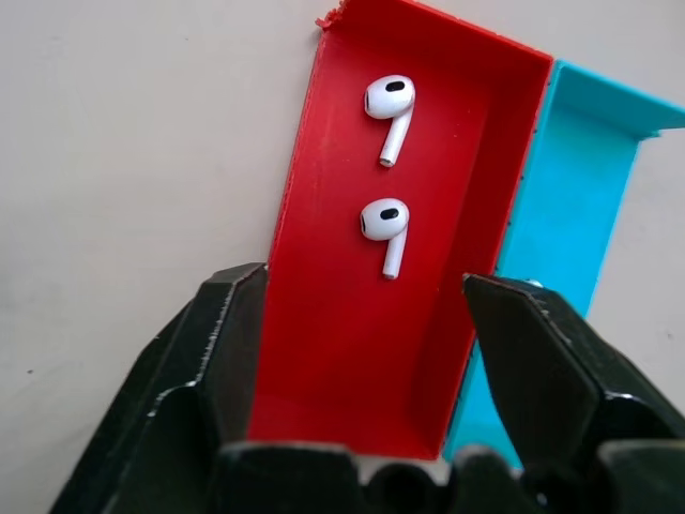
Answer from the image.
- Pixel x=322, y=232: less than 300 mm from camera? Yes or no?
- Yes.
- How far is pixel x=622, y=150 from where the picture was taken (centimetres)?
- Roughly 18.5 cm.
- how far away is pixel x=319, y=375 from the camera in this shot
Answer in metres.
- Roughly 0.173 m.
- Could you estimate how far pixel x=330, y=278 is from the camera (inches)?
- Roughly 6.6 in.
